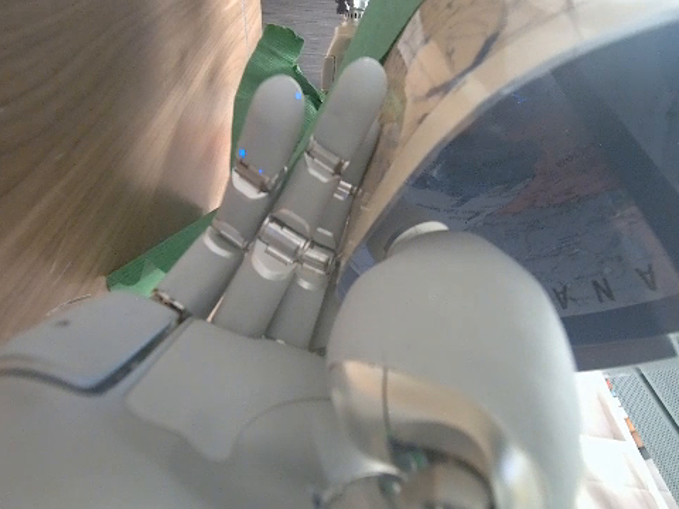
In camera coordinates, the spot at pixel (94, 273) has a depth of 0.223m.
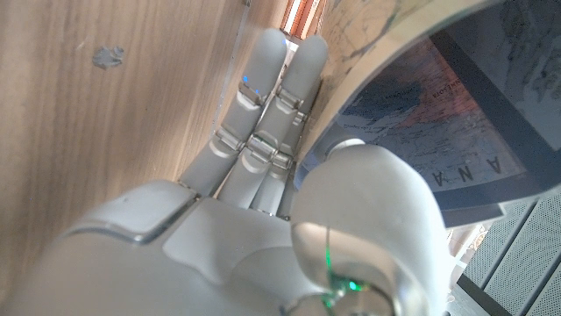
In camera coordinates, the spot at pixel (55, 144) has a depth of 0.126m.
